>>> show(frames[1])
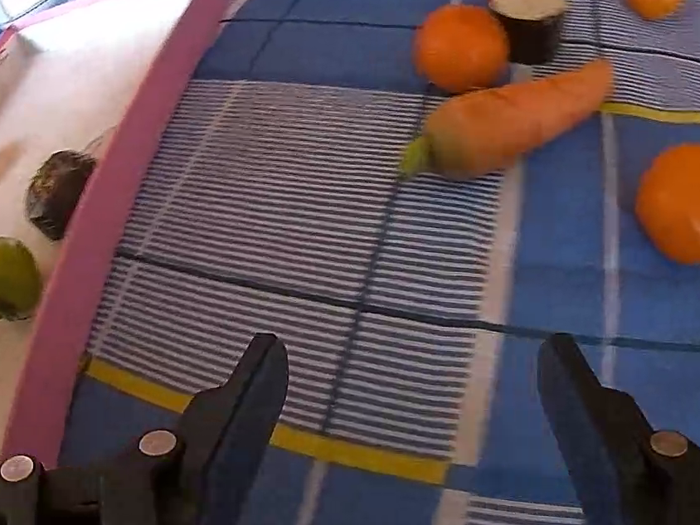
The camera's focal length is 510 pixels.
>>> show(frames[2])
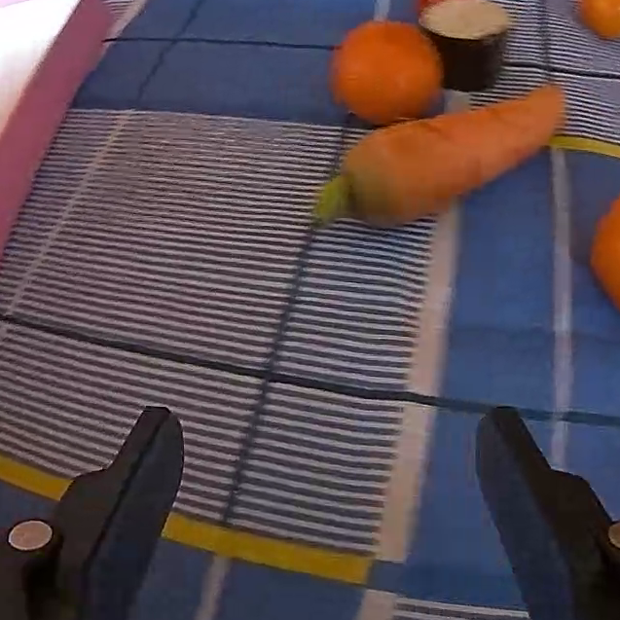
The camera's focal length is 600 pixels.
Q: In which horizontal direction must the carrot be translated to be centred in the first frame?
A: left
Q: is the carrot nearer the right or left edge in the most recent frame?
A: right
